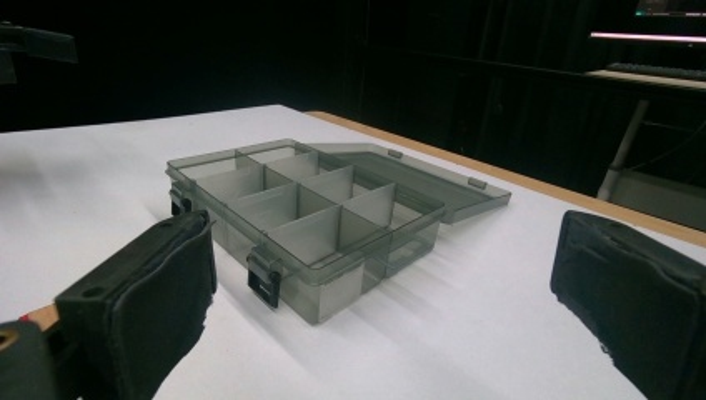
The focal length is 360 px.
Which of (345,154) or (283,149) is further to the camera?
(345,154)

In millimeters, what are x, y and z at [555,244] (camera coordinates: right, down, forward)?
(179, 39, 317)

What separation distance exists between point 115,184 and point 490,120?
1454mm

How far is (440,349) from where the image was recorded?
202 millimetres

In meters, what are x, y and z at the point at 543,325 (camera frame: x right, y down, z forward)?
(0.119, 0.079, 0.225)

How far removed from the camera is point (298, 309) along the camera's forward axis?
213 millimetres

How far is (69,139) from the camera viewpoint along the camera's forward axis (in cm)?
45.6

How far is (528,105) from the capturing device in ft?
5.878

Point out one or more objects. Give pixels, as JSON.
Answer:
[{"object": "box", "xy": [308, 207]}]

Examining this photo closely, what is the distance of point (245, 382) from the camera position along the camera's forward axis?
174 millimetres

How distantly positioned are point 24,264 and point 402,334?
250mm

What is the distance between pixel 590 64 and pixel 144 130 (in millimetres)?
1788

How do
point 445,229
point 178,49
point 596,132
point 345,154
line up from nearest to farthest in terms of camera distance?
1. point 445,229
2. point 345,154
3. point 178,49
4. point 596,132

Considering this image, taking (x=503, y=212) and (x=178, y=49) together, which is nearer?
(x=503, y=212)

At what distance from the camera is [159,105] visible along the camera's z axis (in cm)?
83.8

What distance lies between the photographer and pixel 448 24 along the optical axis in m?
1.468

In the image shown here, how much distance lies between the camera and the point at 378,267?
0.236m

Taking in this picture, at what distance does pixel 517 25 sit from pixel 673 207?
34.73 inches
